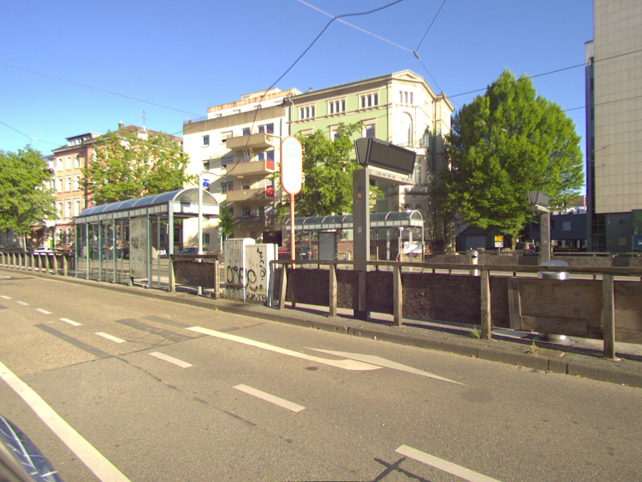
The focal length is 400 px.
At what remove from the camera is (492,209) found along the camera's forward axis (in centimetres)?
2910

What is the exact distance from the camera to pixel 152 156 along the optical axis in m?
47.0

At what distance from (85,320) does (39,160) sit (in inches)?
2505

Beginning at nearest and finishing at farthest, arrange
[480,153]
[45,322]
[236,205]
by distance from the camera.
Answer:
1. [45,322]
2. [480,153]
3. [236,205]

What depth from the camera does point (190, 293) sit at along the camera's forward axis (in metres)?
11.5

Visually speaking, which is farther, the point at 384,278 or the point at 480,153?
the point at 480,153

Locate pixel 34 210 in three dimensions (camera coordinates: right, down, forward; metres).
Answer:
(-38.73, -4.07, 55.57)

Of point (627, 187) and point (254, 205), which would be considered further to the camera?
point (254, 205)

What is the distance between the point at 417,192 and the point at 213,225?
23610 mm

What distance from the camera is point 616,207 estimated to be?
1261 inches

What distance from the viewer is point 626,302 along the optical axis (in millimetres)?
4417

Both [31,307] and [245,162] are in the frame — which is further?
[245,162]

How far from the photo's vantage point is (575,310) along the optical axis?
475 cm

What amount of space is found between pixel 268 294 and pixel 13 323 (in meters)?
5.01

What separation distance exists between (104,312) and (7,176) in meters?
58.2

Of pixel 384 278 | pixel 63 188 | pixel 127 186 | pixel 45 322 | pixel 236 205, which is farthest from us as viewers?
pixel 63 188

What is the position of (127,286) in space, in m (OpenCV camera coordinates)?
(-6.69, 1.52, 14.13)

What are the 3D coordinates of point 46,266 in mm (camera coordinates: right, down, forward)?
(-13610, 1234, 20344)

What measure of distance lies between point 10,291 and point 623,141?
40.5 m

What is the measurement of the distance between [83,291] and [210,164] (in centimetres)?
3424

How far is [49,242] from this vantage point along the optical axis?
63308 millimetres

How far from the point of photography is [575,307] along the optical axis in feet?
15.6

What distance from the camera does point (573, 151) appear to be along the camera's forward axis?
30150 millimetres
